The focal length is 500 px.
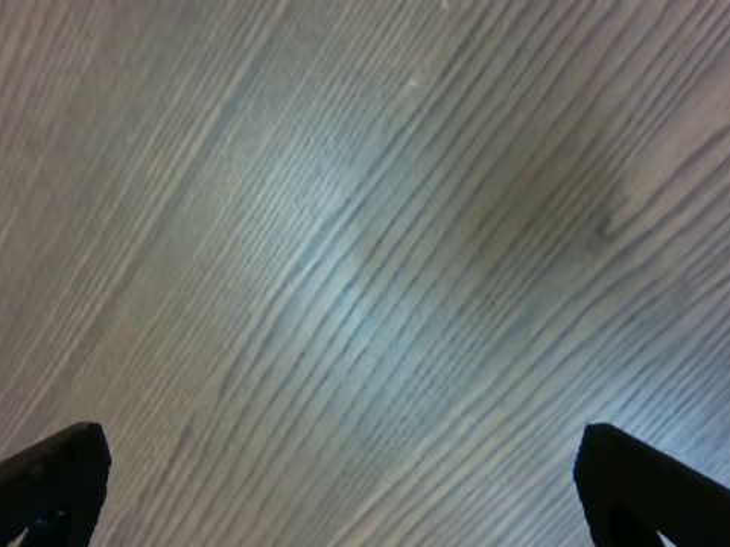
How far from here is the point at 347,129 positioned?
268mm

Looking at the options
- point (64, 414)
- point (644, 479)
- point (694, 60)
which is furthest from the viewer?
point (64, 414)

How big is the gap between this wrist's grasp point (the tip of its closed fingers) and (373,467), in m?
0.221

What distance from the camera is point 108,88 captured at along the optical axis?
0.919 feet

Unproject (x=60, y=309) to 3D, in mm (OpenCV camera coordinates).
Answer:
(-199, 23, 308)

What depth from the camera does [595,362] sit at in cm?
27.3

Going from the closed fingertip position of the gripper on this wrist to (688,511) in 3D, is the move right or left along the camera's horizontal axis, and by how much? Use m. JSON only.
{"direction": "right", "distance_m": 0.049}

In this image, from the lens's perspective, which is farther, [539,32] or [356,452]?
[356,452]

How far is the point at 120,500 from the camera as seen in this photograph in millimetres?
326

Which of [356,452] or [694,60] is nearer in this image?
[694,60]

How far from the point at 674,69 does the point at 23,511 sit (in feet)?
0.980

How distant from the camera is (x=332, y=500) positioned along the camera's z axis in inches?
12.07

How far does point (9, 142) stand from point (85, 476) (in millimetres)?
295

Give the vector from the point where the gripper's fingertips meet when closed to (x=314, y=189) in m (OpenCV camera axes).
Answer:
(-0.023, -0.082, 0.181)

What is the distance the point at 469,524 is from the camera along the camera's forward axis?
0.978 ft

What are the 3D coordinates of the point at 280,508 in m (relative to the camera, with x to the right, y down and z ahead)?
(-0.054, 0.150, 0.312)

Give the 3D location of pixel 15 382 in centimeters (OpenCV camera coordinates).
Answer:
(-23.9, 7.5, 32.1)

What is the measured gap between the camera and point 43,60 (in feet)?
0.924

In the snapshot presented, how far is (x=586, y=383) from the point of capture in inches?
10.86

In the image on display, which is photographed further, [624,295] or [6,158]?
[6,158]

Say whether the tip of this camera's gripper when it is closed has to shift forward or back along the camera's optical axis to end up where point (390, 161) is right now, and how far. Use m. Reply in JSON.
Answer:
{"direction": "forward", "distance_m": 0.174}

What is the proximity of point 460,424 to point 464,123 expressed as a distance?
0.168 metres

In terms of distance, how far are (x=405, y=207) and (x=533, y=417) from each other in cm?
13.8

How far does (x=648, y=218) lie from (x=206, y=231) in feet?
0.787

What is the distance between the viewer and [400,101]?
10.35 inches

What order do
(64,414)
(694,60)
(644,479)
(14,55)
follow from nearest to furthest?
(644,479), (694,60), (14,55), (64,414)

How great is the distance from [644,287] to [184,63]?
278 millimetres
